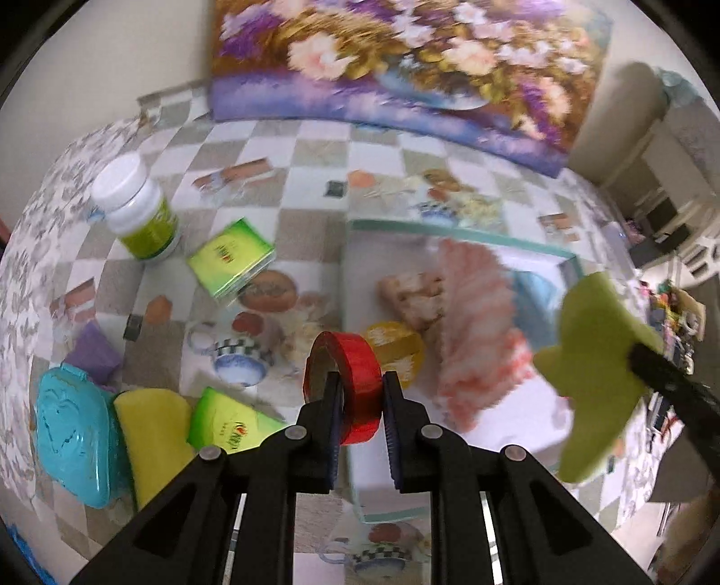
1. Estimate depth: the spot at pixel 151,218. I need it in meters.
0.171
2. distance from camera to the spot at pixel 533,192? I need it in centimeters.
33.7
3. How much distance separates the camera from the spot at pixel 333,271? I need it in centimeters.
23.8
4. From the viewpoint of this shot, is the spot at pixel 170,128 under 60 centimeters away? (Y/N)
Y
